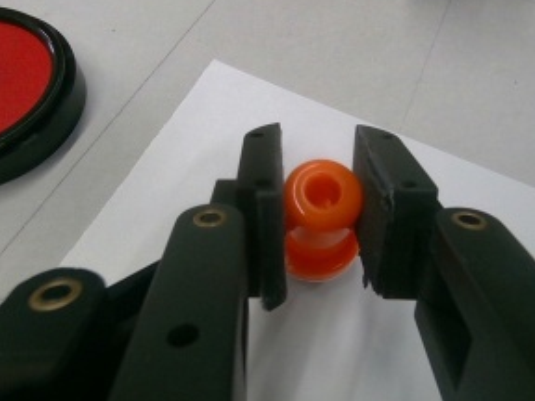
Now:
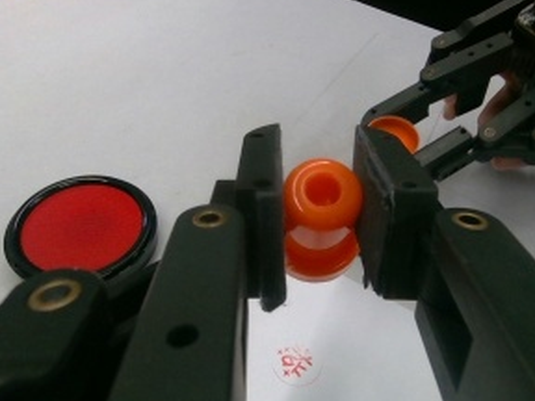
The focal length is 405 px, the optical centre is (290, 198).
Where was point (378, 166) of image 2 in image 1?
on the gripper
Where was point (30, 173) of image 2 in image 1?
out of view
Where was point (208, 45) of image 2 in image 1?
out of view
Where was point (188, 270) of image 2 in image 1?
on the gripper
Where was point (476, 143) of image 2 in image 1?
moved
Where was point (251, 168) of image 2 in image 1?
on the gripper
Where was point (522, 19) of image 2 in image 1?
moved
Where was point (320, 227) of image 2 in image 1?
moved
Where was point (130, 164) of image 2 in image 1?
out of view
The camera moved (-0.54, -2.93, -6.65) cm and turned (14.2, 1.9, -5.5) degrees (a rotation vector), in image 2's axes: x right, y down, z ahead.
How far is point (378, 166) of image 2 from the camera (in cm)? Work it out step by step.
In image 1: it moves with the camera, so can't triangulate
Depth ≈ 8.9 cm
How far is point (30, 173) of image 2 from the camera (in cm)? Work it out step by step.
In image 1: out of view, so can't triangulate
Depth ≈ 22.9 cm
